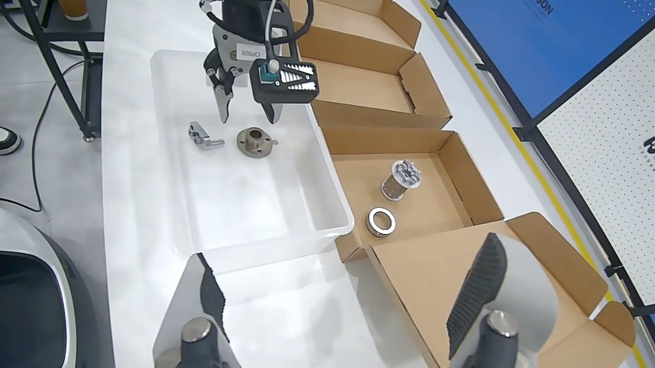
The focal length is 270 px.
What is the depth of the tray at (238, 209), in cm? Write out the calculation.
Physical span ≈ 22.5 cm
Opposite edges: (165, 164), (325, 144)
Apparent span = √((325 - 165)² + (164 - 144)²) = 161 px
Distance = focal length · physical span / apparent span = 270 · 22.5 / 161 = 37.7 cm
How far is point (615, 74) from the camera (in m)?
1.598
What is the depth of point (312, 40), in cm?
57.5
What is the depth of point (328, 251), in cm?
40.6
